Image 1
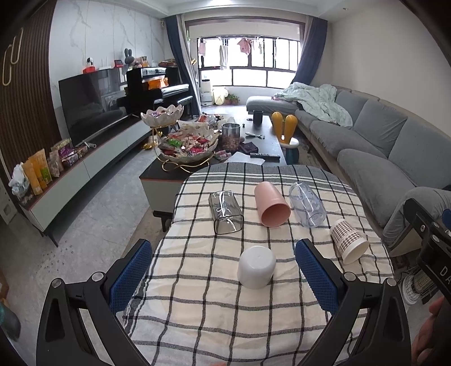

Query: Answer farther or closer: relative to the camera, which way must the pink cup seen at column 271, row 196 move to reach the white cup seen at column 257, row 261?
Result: closer
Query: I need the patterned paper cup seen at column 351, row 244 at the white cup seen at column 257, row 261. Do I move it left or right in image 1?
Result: left
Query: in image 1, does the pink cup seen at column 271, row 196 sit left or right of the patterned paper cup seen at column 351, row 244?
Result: left
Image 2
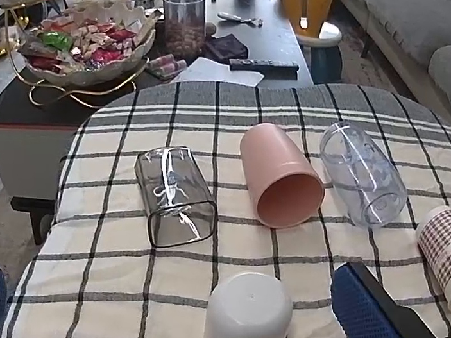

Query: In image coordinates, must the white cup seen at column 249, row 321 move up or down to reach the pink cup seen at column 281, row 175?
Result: up
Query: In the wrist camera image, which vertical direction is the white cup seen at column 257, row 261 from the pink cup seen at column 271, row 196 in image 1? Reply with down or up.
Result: down
